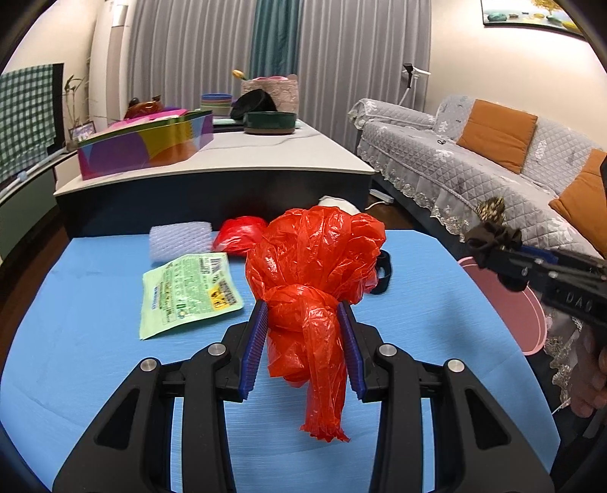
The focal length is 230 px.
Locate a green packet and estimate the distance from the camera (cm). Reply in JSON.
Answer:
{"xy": [186, 292], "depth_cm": 22.1}

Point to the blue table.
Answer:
[84,341]

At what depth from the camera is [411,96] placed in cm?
171.1

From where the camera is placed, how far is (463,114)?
1215mm

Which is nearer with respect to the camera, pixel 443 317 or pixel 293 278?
pixel 293 278

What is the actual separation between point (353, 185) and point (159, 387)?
33.4 cm

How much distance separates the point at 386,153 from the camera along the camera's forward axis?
47.95 inches

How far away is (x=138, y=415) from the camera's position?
0.040 meters

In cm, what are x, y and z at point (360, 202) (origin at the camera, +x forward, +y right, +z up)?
(35.2, 8.8, 7.0)

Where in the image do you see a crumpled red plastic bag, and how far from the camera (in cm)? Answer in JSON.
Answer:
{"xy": [317, 262], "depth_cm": 12.3}

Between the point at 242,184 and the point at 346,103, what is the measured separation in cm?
203.8

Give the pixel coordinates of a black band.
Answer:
(381, 275)

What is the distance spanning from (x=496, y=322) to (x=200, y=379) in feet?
1.094

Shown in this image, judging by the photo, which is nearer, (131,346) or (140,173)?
(131,346)

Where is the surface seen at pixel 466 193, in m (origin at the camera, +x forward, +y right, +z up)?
(0.667, 0.574, 0.189)

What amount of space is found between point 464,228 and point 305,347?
816 mm

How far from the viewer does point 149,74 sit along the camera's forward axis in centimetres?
132.1

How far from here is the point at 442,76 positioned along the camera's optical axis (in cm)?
145.6

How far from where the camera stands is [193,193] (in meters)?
0.302

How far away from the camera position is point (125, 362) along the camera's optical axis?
0.153 metres

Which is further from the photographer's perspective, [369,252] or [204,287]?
[204,287]
